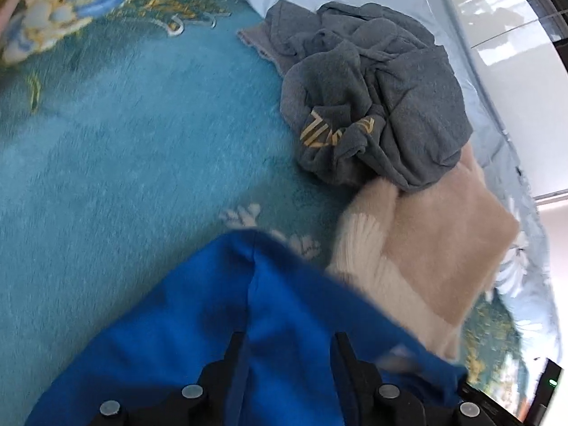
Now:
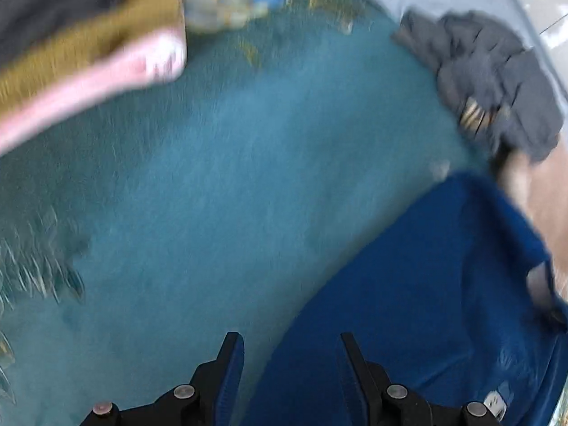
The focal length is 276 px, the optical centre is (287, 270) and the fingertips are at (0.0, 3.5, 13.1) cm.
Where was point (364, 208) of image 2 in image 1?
[109, 286]
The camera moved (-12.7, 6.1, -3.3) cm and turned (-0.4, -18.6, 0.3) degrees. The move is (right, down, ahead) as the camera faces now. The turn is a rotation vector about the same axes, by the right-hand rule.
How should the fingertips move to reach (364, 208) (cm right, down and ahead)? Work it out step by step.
Match in image 1: (109, 286)
Lens distortion: too large to triangulate
Depth by eye ≈ 21.9 cm
Right of the camera ≈ 6.4 cm
Down from the camera ≈ -5.1 cm
From the fingertips = (right, down, depth) − fingertips = (6.4, -5.1, 21.9) − (0.0, 3.5, 13.1) = (6.4, -8.6, 8.8) cm
Would closing now pinch that exact spot? no
